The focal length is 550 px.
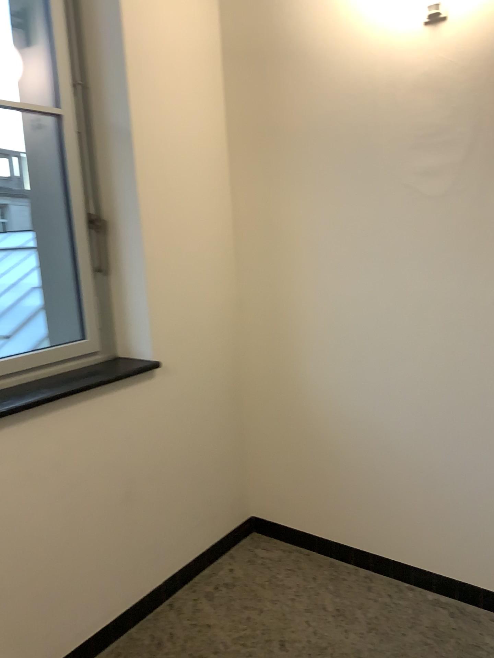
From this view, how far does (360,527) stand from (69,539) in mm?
1333

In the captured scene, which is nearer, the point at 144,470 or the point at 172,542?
the point at 144,470

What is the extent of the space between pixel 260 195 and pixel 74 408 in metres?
1.30

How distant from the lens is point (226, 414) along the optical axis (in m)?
2.83

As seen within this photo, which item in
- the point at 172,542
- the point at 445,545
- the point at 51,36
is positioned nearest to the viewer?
the point at 51,36

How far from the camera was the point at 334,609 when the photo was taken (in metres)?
2.34

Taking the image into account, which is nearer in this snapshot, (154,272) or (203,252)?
(154,272)

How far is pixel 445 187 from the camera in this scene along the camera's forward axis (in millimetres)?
2109

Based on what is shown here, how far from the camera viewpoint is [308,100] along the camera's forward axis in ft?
7.83

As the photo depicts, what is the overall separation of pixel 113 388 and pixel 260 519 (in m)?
1.28

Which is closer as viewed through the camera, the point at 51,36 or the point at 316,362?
the point at 51,36

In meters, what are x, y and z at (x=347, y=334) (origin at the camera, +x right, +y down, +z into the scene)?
(0.46, 0.06, 2.47)

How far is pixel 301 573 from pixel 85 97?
2.35 m

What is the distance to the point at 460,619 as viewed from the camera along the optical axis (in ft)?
7.29

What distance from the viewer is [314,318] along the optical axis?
256 centimetres

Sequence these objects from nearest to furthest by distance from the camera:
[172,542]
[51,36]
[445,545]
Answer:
[51,36], [445,545], [172,542]

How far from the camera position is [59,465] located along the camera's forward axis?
1994 mm

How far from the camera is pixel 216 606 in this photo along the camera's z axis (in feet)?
7.87

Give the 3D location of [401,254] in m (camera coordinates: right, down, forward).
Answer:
(0.64, -0.28, 2.26)

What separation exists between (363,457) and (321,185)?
1253 millimetres

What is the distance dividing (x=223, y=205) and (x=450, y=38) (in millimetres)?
1208

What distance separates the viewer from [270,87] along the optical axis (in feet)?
8.18

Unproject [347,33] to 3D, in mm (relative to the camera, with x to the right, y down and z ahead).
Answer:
(413, -1176, 2232)
